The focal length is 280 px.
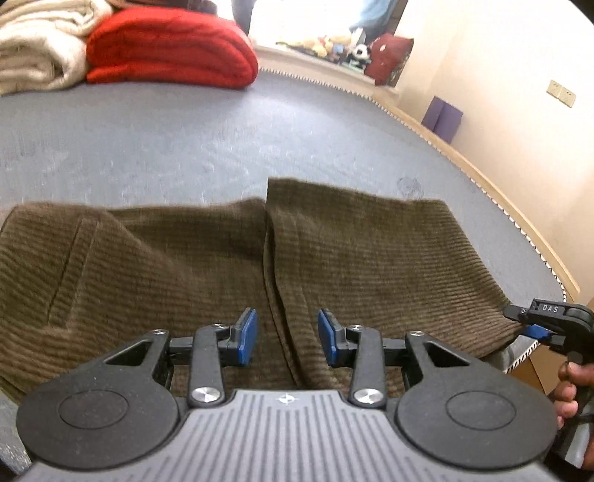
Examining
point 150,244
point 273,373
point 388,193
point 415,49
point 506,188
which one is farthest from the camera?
point 415,49

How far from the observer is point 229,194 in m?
0.36

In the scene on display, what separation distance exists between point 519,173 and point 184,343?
1.51 m

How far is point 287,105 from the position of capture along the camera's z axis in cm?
80.2

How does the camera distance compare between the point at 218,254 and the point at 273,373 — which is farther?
the point at 218,254

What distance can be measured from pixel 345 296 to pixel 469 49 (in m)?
1.79

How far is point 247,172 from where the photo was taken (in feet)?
1.35

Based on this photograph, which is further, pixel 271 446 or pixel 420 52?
pixel 420 52

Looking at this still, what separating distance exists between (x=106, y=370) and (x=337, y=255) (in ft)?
0.76

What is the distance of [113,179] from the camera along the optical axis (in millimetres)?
308

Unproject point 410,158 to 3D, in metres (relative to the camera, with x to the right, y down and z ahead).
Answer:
(0.389, -0.286, 0.786)

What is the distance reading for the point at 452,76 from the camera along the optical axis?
1216 millimetres

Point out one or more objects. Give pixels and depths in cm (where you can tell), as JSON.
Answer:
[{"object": "grey mattress", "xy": [186, 148], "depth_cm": 41.8}, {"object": "cream blanket", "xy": [41, 45]}, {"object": "red blanket", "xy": [171, 48], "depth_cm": 60.3}, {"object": "purple box", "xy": [442, 119], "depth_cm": 120.6}, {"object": "brown corduroy pants", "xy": [334, 260], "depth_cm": 26.6}]

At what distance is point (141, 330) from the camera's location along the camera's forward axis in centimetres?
17.7

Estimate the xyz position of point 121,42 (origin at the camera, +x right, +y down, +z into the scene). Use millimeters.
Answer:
(-492, -605, 524)

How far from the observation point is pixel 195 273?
23.0cm

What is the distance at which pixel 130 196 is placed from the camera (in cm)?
29.6

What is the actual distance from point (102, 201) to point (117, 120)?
0.950 feet
